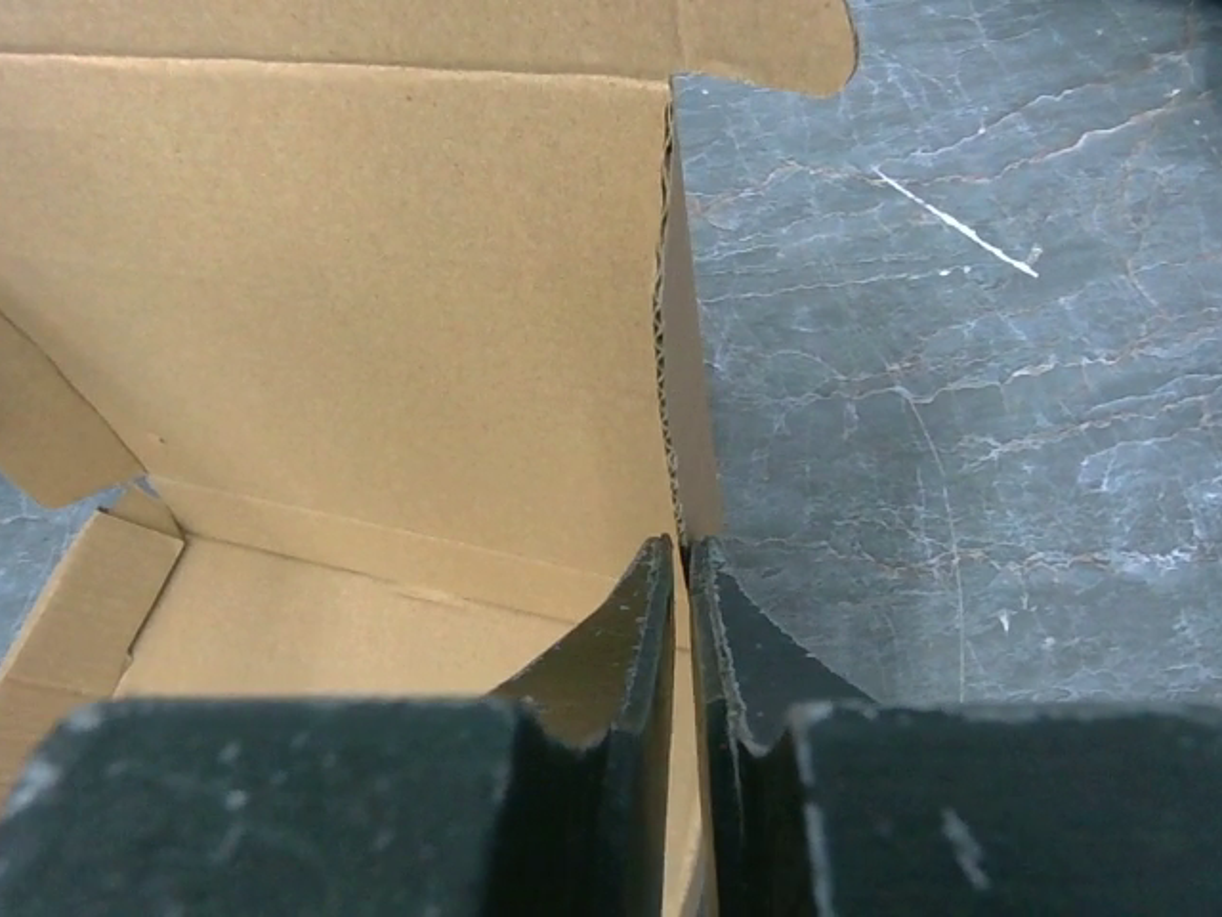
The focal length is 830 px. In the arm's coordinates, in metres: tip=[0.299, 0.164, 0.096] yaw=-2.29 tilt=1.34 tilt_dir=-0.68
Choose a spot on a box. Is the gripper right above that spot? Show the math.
Box: at (291, 258)
Going straight down, the gripper lands at: (745, 656)
Offset right in the picture ≈ -0.070 m
Offset up in the picture ≈ 0.054 m
Picture right, in the arm's axes = (cos(yaw), sin(yaw)) = (cos(-2.29), sin(-2.29)) = (-0.659, -0.752)
Picture up, in the arm's axes = (-sin(yaw), cos(yaw)) = (0.752, -0.659)
Move = offset right × picture right + offset up × picture up = -0.070 × (-0.659, -0.752) + 0.054 × (0.752, -0.659) = (0.087, 0.017) m
Goal = tip + move = (0.299, 0.164) + (0.087, 0.017) = (0.386, 0.181) m
Distance to move = √(0.087² + 0.017²) = 0.089 m
Lined up (within 0.02 m)? 0.089 ≥ 0.02, so no
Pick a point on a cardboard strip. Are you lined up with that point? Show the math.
Cardboard strip: at (65, 660)
Going straight down, the gripper lands at: (745, 656)
Offset right in the picture ≈ -0.202 m
Offset up in the picture ≈ 0.003 m
Picture right, in the arm's axes = (cos(yaw), sin(yaw)) = (cos(-2.29), sin(-2.29)) = (-0.659, -0.752)
Picture up, in the arm's axes = (-sin(yaw), cos(yaw)) = (0.752, -0.659)
Move = offset right × picture right + offset up × picture up = -0.202 × (-0.659, -0.752) + 0.003 × (0.752, -0.659) = (0.135, 0.150) m
Goal = tip + move = (0.299, 0.164) + (0.135, 0.150) = (0.434, 0.314) m
Distance to move = √(0.135² + 0.150²) = 0.202 m
Lined up (within 0.02 m)? 0.202 ≥ 0.02, so no
